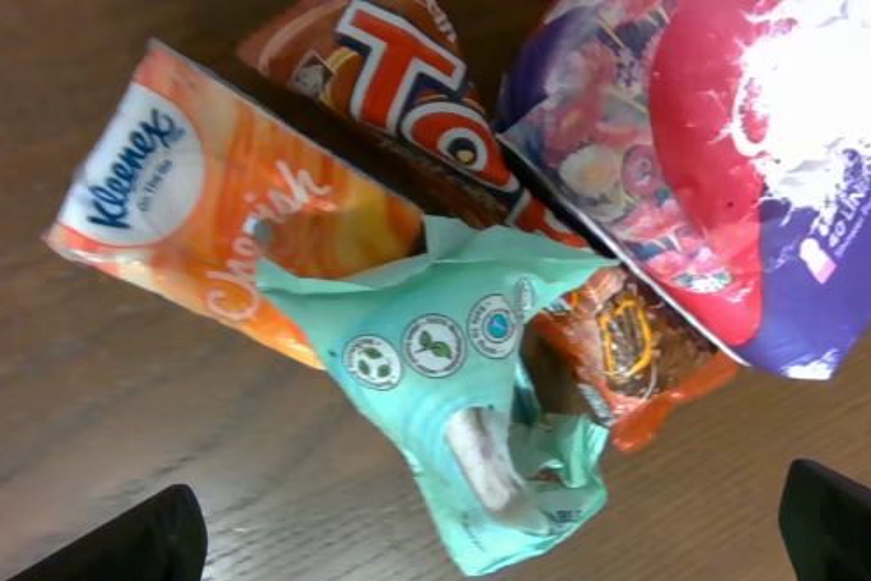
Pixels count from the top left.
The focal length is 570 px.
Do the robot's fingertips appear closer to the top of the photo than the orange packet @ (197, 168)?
no

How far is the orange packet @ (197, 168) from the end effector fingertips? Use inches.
roughly 4.0in

